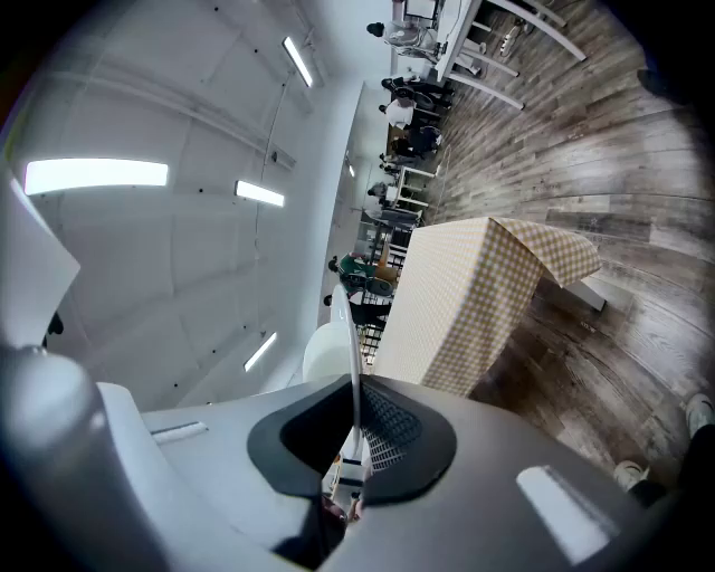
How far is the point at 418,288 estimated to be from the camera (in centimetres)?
70.1

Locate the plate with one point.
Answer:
[344,325]

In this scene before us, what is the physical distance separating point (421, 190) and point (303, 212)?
9.865ft

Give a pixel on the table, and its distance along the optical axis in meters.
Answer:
(469, 303), 0.345 meters

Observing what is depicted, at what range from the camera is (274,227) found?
381.1cm

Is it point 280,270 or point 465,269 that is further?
point 280,270

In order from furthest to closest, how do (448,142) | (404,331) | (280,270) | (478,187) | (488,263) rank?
1. (280,270)
2. (448,142)
3. (478,187)
4. (404,331)
5. (488,263)

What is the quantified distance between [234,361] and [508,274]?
4.707 meters

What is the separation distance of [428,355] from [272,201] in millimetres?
3020

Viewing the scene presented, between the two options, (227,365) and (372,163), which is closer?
(227,365)

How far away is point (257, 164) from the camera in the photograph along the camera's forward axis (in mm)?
2516

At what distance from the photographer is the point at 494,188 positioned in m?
1.162

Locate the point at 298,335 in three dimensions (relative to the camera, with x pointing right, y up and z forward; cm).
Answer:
(-179.7, -144.8, 501.7)

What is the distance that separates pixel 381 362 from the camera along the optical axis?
3.397 feet

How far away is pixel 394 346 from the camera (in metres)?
0.839

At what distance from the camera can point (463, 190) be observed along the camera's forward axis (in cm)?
176.7

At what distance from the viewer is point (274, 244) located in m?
4.050

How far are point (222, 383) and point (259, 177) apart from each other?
447.6cm

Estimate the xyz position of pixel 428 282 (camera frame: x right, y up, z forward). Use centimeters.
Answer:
(26.9, 2.8, 59.7)
